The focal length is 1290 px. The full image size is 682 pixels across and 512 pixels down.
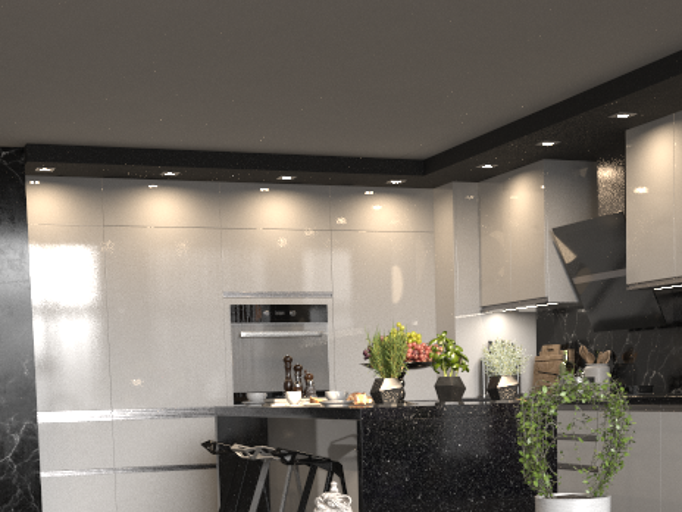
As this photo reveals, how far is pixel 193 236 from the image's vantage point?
27.0ft

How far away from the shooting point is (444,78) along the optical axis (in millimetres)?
6251

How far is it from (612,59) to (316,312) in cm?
309

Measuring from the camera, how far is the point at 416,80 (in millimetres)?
6264

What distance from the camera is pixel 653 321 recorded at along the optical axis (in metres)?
7.20

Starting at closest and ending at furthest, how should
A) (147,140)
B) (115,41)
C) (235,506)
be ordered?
(115,41), (235,506), (147,140)

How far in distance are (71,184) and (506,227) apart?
2.69 meters

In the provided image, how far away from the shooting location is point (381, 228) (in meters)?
8.71

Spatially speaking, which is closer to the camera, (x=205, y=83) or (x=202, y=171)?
(x=205, y=83)

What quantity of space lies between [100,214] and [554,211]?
2.74 metres

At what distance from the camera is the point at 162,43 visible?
5.52m

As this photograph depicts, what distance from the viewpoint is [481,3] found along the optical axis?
5.09 metres

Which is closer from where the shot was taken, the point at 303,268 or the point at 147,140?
the point at 147,140

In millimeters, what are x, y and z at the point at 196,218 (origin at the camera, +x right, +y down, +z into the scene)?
(-905, -220, 8268)

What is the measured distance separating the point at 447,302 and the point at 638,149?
207 cm

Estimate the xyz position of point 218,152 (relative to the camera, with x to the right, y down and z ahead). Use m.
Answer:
(-0.72, -0.59, 7.89)

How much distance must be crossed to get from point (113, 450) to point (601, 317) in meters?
3.07

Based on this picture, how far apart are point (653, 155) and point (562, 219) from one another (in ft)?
3.73

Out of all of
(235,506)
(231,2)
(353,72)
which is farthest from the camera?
(235,506)

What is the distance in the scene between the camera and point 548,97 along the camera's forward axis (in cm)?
670

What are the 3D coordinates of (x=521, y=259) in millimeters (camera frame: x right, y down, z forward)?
(1108, 30, 8065)

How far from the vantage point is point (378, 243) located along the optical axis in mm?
8684

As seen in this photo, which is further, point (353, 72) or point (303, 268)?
point (303, 268)
